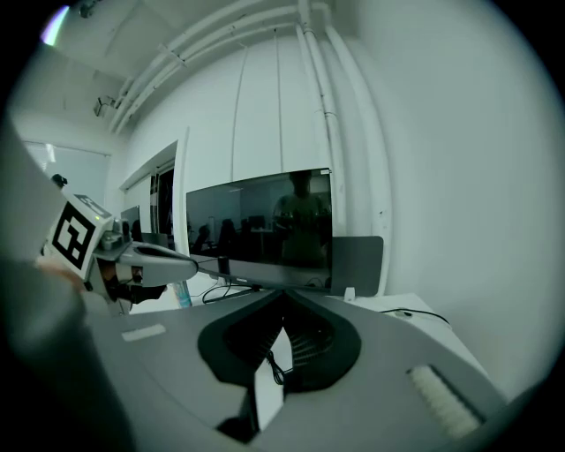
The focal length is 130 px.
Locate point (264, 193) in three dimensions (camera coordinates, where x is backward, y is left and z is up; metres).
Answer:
(-0.404, 0.061, 0.091)

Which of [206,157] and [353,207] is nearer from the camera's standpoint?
[353,207]

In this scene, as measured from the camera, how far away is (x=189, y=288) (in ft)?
1.808

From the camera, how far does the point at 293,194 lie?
376 millimetres

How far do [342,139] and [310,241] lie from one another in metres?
0.499

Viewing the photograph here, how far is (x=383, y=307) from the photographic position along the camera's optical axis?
36.2cm

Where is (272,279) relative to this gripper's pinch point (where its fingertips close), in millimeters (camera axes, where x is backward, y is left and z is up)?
(-307, 32, -131)

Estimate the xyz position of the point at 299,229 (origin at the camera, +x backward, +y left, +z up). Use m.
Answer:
(-0.376, -0.044, -0.017)

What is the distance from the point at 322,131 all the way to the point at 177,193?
1.030 metres

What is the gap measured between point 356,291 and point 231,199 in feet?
1.886

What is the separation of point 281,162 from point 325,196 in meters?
0.380

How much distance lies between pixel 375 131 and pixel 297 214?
486mm

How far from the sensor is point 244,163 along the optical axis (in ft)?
2.239

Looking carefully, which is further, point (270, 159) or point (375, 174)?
point (270, 159)

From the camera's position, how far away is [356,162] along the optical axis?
0.513m

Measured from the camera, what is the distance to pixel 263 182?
0.403m

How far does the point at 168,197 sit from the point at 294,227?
1749 mm

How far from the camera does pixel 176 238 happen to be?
2.746ft

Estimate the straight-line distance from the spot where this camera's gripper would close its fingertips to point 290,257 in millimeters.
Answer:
289

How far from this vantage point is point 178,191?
81.4cm

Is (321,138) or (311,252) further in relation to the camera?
(321,138)

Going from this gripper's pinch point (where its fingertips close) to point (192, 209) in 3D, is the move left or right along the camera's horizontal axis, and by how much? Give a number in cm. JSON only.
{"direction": "left", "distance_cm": 39.6}

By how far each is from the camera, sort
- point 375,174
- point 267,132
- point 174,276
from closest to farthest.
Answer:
1. point 174,276
2. point 375,174
3. point 267,132

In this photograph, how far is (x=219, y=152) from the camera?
28.69 inches

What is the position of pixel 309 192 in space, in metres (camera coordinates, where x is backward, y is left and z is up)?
(-0.361, -0.070, 0.084)

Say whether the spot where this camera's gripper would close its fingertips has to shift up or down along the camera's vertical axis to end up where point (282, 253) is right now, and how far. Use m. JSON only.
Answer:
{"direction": "down", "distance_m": 0.040}

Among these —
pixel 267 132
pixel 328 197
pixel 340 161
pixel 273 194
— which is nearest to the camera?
pixel 328 197
